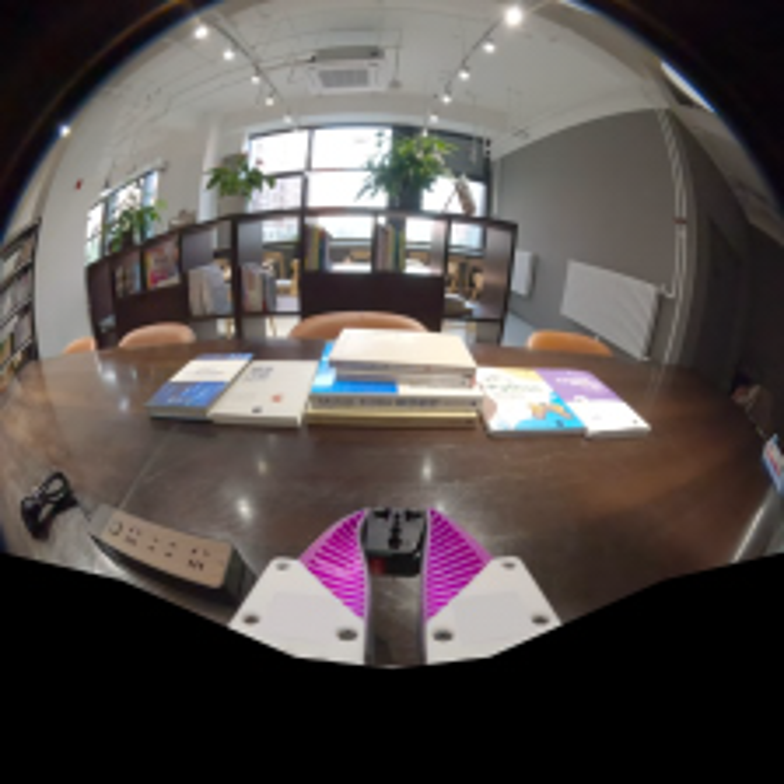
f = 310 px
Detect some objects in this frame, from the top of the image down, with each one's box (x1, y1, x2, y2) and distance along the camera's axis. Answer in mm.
- green potted plant: [357, 133, 455, 206], 1349 mm
- green potted plant: [206, 154, 276, 200], 1397 mm
- book: [144, 238, 178, 290], 1459 mm
- white radiator: [511, 252, 536, 298], 4313 mm
- white radiator: [560, 262, 658, 360], 2275 mm
- orange chair: [290, 312, 427, 340], 880 mm
- orange chair: [119, 322, 196, 350], 834 mm
- orange chair: [525, 329, 612, 357], 938 mm
- book: [329, 329, 476, 378], 526 mm
- book: [312, 343, 483, 410], 464 mm
- book: [147, 354, 252, 420], 506 mm
- book: [206, 360, 318, 427], 509 mm
- book: [539, 368, 651, 438], 504 mm
- book: [476, 368, 584, 438], 551 mm
- book: [304, 406, 476, 427], 466 mm

